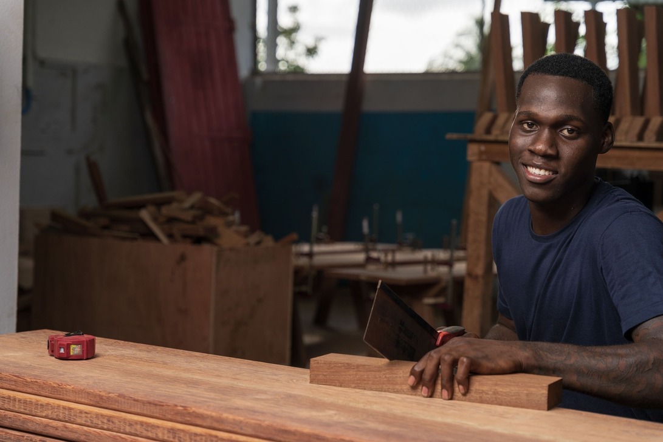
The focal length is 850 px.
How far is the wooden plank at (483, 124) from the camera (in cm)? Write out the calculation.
Edge pixels: (490, 111), (478, 135)
Actual size ≈ 13.1 cm
Size in pixels = √((490 − 478)² + (135 − 111)²) = 27 px
Distance from the camera = focal length × actual size / size in pixels = 850 × 13.1 / 27 = 412.4 cm
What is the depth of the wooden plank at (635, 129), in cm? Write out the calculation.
Edge pixels: (643, 116), (627, 142)
Actual size ≈ 13.8 cm
Size in pixels = √((643 − 627)² + (142 − 116)²) = 31 px
Distance from the camera = focal length × actual size / size in pixels = 850 × 13.8 / 31 = 378.4 cm
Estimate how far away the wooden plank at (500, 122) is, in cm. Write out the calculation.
Edge pixels: (505, 112), (496, 135)
Actual size ≈ 12.2 cm
Size in pixels = √((505 − 496)² + (135 − 112)²) = 25 px
Distance from the camera = focal length × actual size / size in pixels = 850 × 12.2 / 25 = 414.8 cm
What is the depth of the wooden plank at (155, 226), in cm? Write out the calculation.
Edge pixels: (140, 209), (166, 244)
Actual size ≈ 28.9 cm
Size in pixels = √((166 − 140)² + (244 − 209)²) = 44 px
Distance from the camera = focal length × actual size / size in pixels = 850 × 28.9 / 44 = 558.3 cm
